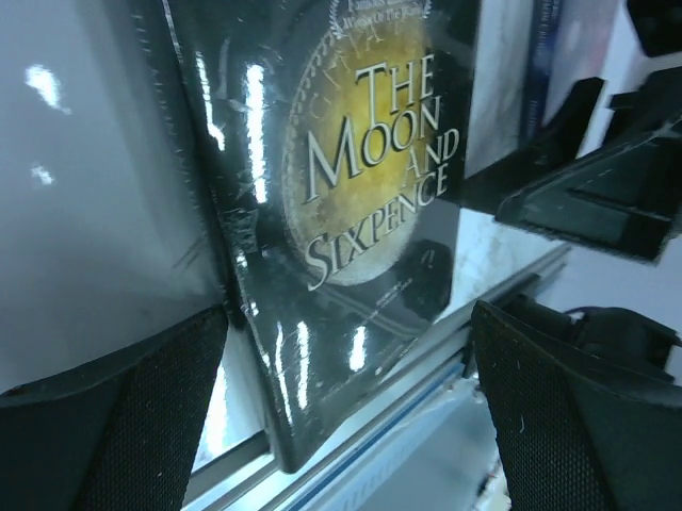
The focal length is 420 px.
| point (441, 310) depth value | 26.4cm |
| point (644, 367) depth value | 36.1cm |
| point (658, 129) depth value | 19.0cm |
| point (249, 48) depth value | 10.0cm |
